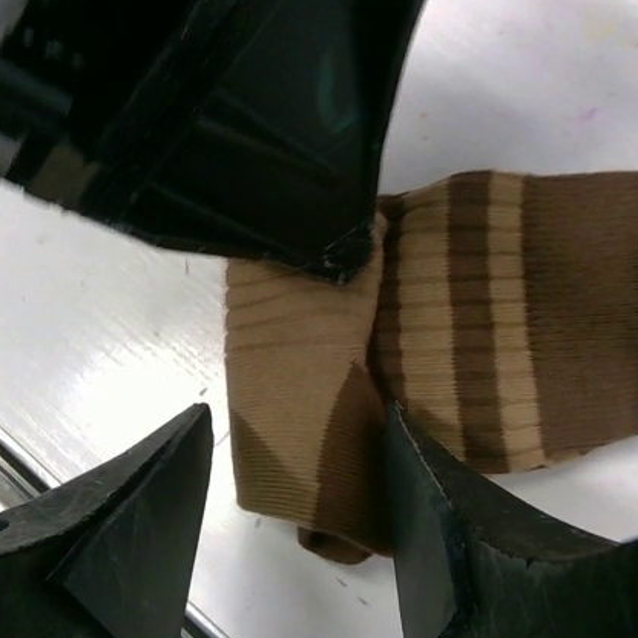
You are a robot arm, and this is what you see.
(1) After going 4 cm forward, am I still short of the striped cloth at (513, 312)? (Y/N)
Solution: N.
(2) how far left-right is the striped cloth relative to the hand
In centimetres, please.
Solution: 5.4 cm right.
